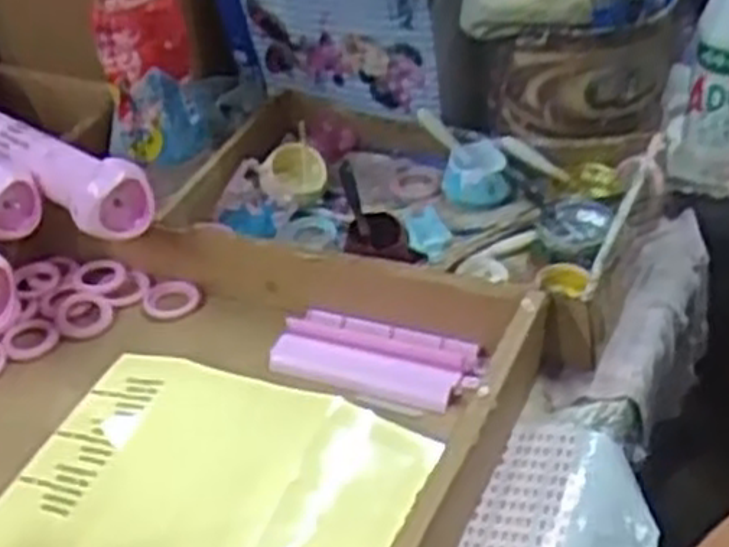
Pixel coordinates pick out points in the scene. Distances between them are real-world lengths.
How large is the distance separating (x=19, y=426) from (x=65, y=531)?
0.093 metres

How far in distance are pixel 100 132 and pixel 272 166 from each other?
0.502ft

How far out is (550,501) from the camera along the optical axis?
1.803 ft

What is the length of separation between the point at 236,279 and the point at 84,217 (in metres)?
0.108

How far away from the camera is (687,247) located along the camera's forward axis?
2.324ft

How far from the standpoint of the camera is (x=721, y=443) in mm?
1004

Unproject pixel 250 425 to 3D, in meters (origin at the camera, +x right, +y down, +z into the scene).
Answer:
(-0.062, 0.082, 0.570)

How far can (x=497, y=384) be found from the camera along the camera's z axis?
542 mm

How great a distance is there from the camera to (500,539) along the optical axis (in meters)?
0.532

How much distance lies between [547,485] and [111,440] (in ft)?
0.777

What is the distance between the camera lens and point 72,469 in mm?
564

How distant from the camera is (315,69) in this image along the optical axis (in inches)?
32.41

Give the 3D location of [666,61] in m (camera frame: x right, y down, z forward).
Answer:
(0.213, -0.150, 0.787)

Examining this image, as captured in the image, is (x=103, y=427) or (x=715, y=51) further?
(x=715, y=51)

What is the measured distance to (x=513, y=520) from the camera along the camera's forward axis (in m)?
0.541

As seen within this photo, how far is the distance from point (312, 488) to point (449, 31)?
381mm

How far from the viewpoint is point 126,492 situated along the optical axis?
548mm

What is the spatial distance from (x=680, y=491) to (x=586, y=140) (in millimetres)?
402

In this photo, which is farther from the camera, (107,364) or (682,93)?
(682,93)

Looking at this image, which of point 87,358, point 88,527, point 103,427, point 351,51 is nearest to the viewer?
point 88,527

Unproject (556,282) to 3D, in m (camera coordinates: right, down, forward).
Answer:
(0.120, 0.006, 0.682)

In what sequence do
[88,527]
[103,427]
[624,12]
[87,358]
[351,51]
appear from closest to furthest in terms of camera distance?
[88,527], [103,427], [87,358], [624,12], [351,51]

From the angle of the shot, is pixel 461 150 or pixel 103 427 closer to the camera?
pixel 103 427
